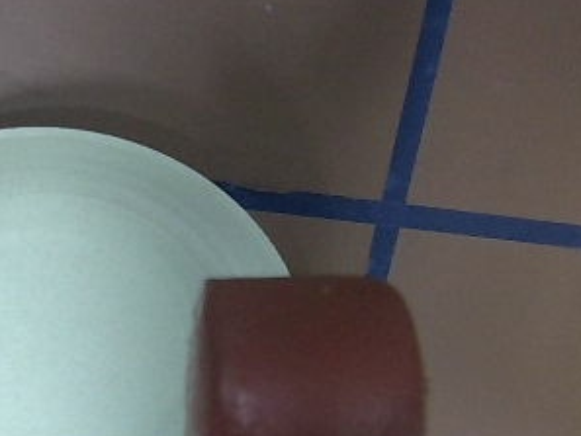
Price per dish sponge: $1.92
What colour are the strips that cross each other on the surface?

The crossing strips are dark blue.

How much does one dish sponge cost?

One dish sponge costs $1.92.

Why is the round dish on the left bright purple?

The round dish isn't purple; it's a pale, minty green.

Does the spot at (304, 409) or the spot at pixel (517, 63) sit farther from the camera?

spot at pixel (517, 63)

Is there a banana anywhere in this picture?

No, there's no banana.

